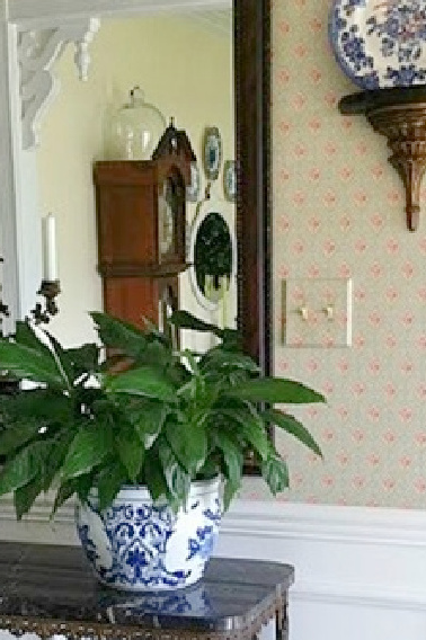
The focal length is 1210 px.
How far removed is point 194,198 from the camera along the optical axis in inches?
82.9

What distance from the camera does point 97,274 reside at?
7.19 ft

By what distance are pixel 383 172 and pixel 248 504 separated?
2.02ft

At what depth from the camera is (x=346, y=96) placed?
203cm

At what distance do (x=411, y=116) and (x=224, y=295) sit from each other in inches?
17.1

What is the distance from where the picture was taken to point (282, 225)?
209 centimetres

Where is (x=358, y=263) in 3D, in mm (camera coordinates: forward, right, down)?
(2056, 245, -94)

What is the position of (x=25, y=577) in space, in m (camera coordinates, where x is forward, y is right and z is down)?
(1.97, -0.31, 0.43)

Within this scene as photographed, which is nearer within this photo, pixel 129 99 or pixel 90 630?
pixel 90 630

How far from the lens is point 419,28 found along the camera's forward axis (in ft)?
6.48

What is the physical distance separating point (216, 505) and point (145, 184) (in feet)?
1.97

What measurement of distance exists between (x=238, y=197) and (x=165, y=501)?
0.58 m

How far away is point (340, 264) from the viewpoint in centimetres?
206

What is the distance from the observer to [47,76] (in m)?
2.23

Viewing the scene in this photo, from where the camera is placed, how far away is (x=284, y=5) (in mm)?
2079

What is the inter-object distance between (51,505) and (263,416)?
0.57 meters

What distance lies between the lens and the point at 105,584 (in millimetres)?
1901

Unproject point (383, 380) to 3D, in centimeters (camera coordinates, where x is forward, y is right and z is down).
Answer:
(205, 29, 10)

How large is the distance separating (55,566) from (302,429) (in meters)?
0.51
